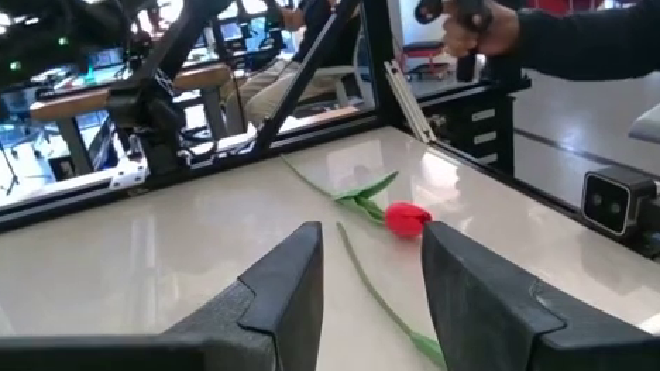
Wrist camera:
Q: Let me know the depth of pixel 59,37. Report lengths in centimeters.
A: Depth: 51 cm.
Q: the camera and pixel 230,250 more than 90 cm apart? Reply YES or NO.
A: NO
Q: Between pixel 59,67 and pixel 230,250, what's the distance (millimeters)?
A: Straight line: 296 mm.
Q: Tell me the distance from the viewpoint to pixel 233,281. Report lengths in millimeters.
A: About 422 mm.
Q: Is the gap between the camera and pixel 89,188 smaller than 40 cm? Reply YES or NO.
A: NO
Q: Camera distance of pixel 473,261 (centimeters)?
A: It's 8 cm away.
